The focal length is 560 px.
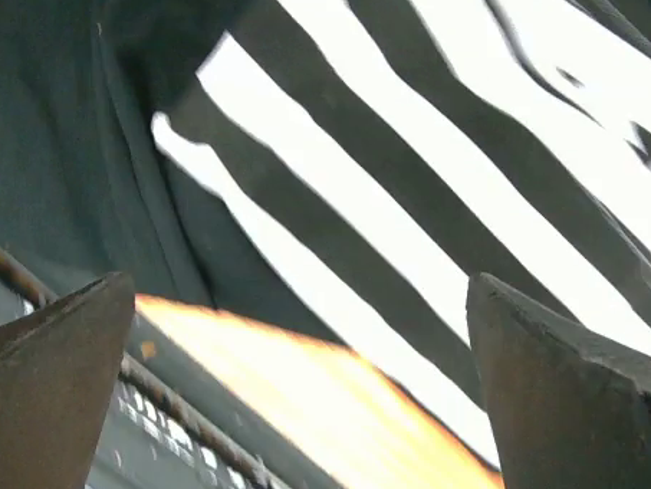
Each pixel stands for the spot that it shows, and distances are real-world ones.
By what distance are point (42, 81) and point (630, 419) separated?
215 millimetres

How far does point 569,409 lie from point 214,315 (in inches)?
8.06

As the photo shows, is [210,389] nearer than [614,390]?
No

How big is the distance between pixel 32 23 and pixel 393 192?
0.488 feet

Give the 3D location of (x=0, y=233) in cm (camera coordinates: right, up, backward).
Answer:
(-14.2, 0.5, -24.2)

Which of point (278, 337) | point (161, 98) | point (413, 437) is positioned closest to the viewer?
point (161, 98)

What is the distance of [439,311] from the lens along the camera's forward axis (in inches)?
9.34

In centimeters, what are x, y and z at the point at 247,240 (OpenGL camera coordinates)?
(-3.2, 0.2, -23.1)

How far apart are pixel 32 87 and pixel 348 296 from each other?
14.8 cm

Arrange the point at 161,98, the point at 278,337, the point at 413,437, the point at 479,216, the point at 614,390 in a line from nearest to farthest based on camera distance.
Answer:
the point at 614,390
the point at 161,98
the point at 479,216
the point at 278,337
the point at 413,437

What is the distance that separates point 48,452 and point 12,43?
163 mm

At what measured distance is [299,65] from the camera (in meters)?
0.201

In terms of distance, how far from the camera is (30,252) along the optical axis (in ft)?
0.810

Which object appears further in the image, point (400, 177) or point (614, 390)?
point (400, 177)

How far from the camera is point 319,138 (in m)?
0.213

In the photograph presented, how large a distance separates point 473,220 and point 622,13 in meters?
0.090

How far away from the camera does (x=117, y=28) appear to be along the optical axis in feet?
0.628

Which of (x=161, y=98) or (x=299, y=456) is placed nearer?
(x=161, y=98)

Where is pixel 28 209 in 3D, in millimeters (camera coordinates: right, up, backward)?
(-125, 15, -232)

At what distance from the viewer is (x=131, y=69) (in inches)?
7.79

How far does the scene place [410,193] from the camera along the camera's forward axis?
22.2cm

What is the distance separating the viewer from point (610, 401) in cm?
7.8

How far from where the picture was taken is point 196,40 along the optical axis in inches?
7.67
